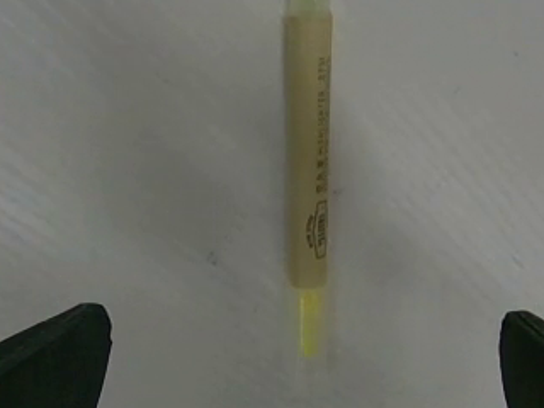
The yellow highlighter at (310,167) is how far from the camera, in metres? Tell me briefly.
Somewhere near 0.184 m.
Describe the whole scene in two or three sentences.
A slim highlighter with a beige barrel and dark printed text lies on a plain, pale grey surface, running up and down the view. The dark tips of a gripper's two fingers show at the lower left and lower right edges. Nothing else of note is on the surface.
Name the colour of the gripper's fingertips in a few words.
Black or very dark.
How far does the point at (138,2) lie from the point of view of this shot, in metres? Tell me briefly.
Somewhere near 0.170 m.
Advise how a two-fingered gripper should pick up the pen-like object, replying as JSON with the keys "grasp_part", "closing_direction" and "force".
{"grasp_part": "middle of the barrel", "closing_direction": "across the barrel, from left and right", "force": "gentle but firm"}
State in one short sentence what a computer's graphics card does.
A graphics card produces the images that are shown on a computer's screen.
